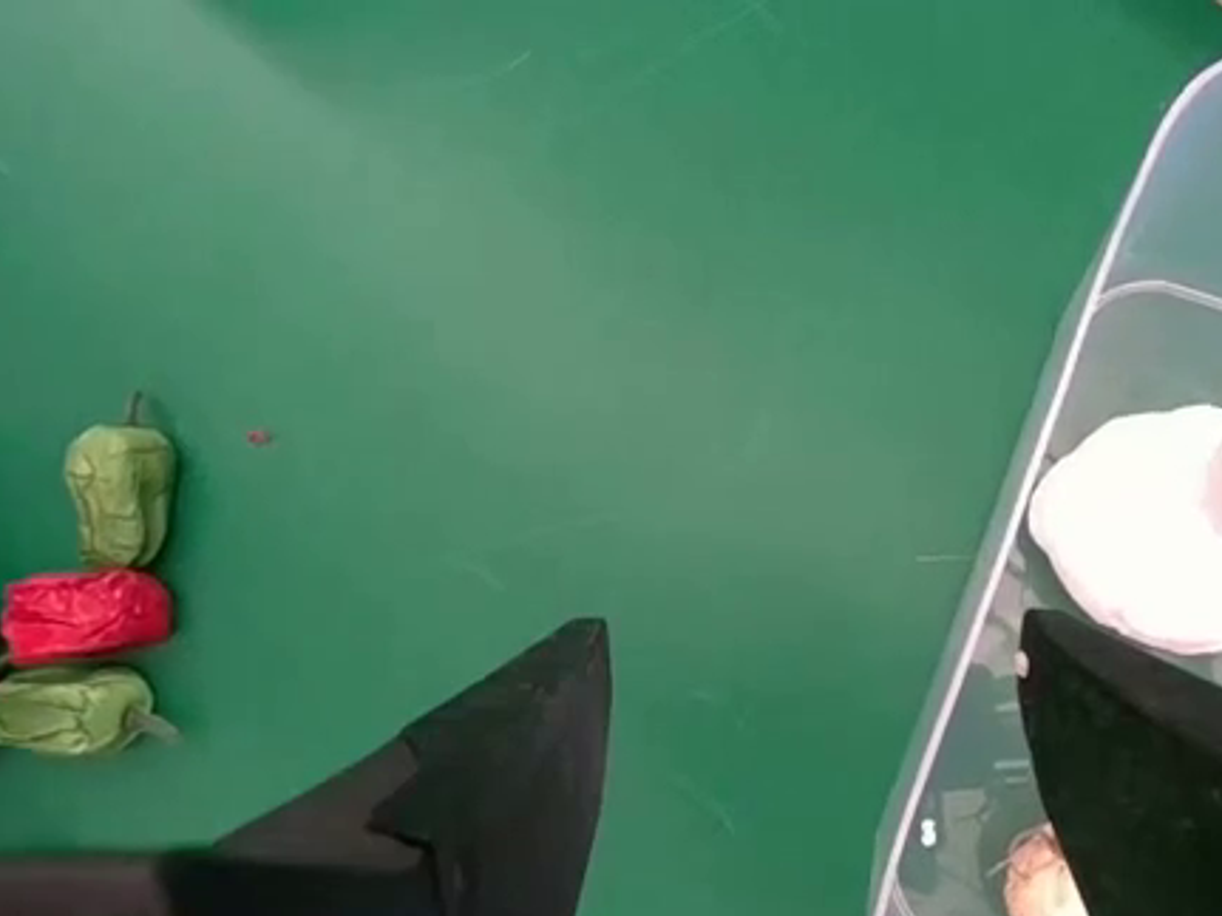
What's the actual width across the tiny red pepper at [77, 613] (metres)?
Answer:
about 0.021m
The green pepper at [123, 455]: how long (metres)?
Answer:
about 0.036m
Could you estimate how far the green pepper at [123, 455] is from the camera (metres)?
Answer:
about 0.233m
